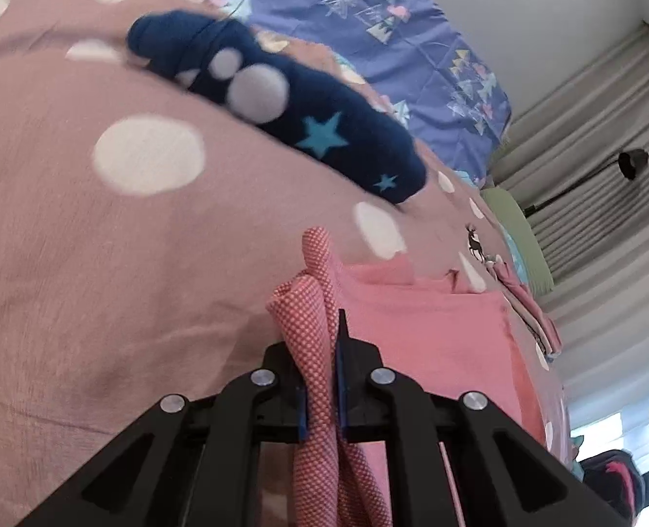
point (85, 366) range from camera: 77 mm
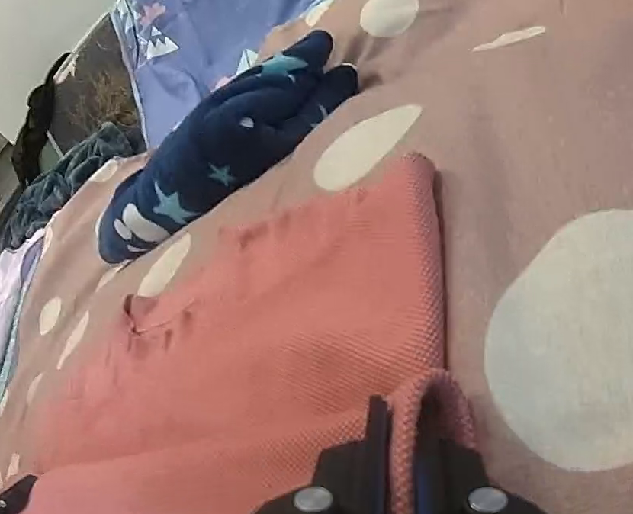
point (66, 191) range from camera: 1161 mm
